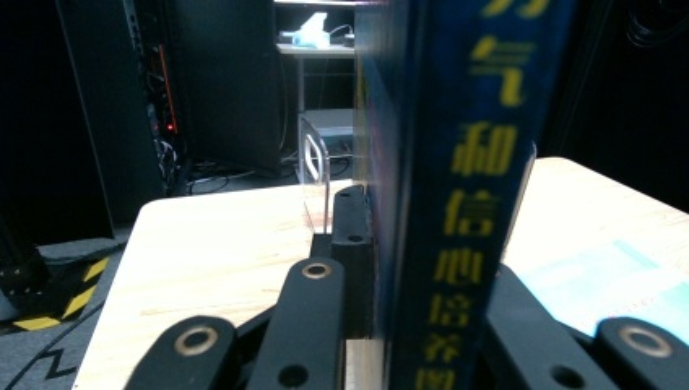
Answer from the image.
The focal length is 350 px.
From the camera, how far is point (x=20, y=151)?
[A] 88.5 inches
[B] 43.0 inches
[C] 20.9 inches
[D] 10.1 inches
[B] 43.0 inches
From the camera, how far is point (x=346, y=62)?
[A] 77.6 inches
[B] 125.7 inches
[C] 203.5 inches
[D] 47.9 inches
[A] 77.6 inches
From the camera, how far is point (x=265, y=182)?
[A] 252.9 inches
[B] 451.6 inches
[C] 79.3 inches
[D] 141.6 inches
[C] 79.3 inches
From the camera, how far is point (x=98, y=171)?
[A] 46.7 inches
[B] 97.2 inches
[A] 46.7 inches
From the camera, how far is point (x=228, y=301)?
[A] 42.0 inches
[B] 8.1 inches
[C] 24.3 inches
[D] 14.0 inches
[D] 14.0 inches
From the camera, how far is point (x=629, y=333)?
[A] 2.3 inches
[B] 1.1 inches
[A] 2.3 inches
